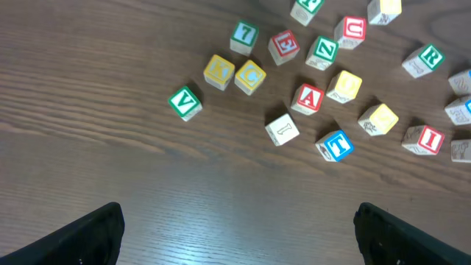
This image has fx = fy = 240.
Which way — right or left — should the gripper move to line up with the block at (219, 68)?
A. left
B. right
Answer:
A
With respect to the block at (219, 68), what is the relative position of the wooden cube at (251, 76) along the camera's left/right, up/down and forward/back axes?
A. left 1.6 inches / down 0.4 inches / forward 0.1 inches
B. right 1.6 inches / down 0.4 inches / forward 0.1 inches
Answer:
B
